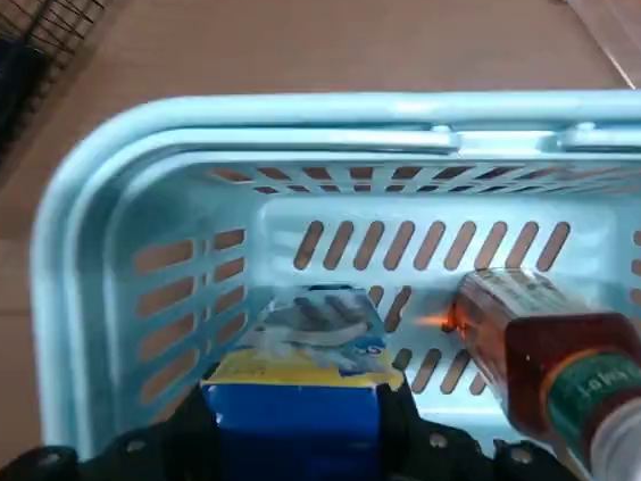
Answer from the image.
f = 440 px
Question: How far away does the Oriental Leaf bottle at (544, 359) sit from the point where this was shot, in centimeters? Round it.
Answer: 18 cm.

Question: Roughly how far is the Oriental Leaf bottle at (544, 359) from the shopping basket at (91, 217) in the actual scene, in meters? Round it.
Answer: 0.18 m.

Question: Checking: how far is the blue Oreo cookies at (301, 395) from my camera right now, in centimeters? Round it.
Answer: 12 cm.

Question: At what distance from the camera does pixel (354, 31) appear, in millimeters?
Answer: 306 mm.

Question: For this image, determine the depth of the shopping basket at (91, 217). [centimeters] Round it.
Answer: 15 cm.

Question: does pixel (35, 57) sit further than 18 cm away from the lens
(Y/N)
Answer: Y.

